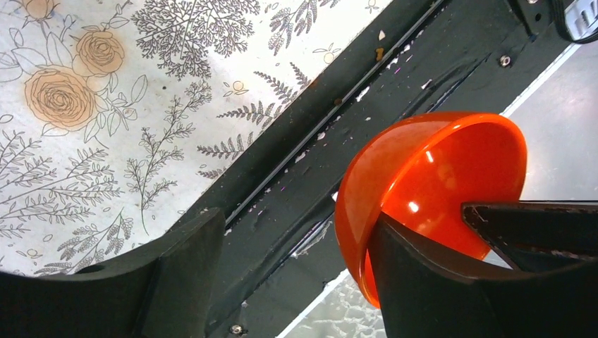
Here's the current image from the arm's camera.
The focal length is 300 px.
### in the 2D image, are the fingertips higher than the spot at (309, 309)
yes

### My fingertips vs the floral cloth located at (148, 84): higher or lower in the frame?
lower

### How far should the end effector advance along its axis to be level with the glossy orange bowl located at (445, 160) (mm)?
40 millimetres

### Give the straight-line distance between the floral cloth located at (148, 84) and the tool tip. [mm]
144 millimetres

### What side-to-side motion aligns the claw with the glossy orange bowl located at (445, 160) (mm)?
89 millimetres to the right

